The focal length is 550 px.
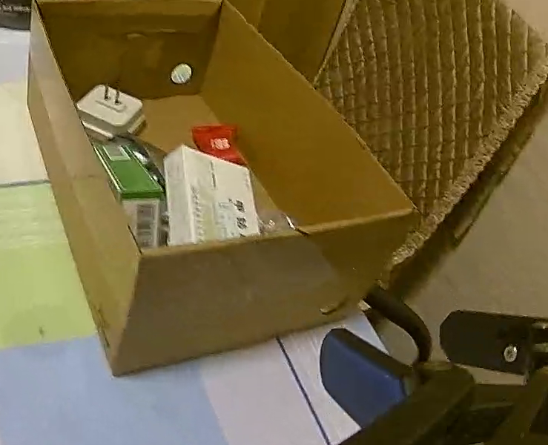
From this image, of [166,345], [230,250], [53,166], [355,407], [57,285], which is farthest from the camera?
[53,166]

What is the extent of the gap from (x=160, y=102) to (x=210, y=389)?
0.356 meters

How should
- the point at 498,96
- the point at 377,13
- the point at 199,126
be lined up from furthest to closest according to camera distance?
the point at 377,13 → the point at 498,96 → the point at 199,126

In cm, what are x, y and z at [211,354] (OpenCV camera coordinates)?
(-4.4, 9.8, 40.3)

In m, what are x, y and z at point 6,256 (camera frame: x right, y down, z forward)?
(-0.211, 0.029, 0.403)

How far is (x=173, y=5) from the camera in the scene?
53.6 centimetres

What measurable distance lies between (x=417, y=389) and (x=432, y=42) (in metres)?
0.870

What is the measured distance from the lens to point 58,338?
0.369m

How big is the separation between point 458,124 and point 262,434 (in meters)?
0.628

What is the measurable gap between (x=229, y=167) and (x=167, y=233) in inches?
3.15

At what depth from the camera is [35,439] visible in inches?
12.15

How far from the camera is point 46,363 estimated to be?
350mm

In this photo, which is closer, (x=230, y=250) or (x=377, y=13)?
(x=230, y=250)

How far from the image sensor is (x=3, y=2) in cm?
61.1

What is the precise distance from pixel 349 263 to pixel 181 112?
1.017 ft

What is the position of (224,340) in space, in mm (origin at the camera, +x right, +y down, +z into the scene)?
(-34, 84, 393)

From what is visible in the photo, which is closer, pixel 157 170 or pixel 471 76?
pixel 157 170

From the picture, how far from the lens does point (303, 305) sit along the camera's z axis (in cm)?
41.0

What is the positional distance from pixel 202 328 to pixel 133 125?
0.264 metres

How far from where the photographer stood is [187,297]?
32.6 centimetres

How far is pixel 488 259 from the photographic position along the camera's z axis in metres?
0.917

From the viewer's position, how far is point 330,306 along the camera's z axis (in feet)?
1.436

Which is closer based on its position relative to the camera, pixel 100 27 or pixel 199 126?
pixel 100 27
